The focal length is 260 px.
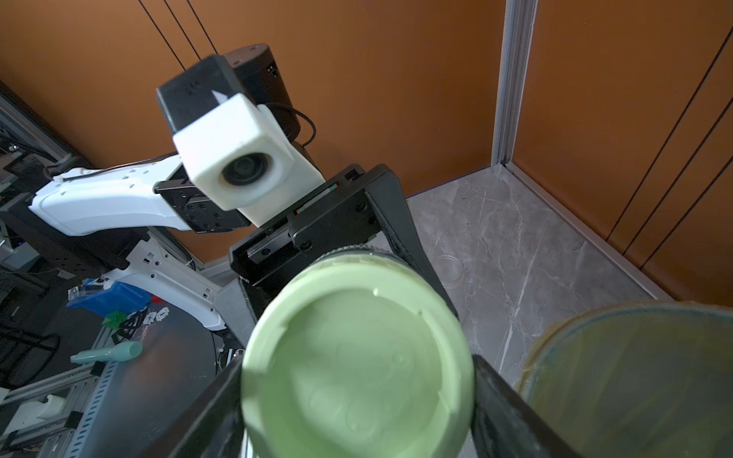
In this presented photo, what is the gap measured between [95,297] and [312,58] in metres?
0.82

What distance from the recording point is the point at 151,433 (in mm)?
531

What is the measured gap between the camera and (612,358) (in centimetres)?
23.3

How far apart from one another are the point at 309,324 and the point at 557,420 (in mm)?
361

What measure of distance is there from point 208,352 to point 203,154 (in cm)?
68.7

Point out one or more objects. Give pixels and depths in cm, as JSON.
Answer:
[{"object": "pale green lid", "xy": [356, 365], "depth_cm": 9.0}]

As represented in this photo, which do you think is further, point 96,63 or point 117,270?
point 96,63

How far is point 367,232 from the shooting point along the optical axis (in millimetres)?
166

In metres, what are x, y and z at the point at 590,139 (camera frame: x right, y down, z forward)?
(0.464, -0.158, 0.514)

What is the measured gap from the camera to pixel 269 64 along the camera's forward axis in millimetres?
173

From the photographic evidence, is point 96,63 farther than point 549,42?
No

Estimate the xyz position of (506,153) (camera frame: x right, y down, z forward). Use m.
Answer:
(0.444, -0.197, 0.770)

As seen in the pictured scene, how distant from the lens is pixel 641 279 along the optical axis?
473 mm

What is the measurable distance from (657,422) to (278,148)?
1.357 feet

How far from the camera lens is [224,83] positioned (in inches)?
3.64

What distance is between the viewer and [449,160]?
30.45 inches

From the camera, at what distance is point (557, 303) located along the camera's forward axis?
0.48m

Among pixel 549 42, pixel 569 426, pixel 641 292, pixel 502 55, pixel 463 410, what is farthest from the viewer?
pixel 502 55
